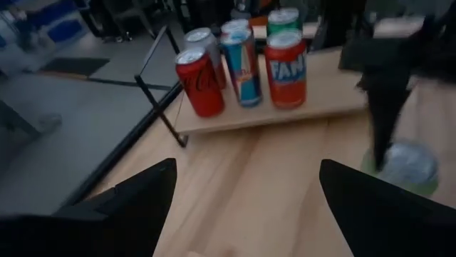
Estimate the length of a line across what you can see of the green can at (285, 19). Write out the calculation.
Physical size: about 5.5 cm
Opposite edges: (267, 23), (299, 17)
Apparent size = sqrt((299 - 267)^2 + (23 - 17)^2) = 33 px
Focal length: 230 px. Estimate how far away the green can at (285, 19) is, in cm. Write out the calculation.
Depth = focal length * physical size / apparent size = 230 * 5.5 / 33 = 38.3 cm
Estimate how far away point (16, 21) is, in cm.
420.1
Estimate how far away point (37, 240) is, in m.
0.038
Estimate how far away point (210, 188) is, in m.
0.398
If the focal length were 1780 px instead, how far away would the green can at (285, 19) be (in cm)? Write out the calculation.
Depth = focal length * physical size / apparent size = 1780 * 5.5 / 33 = 296.7 cm
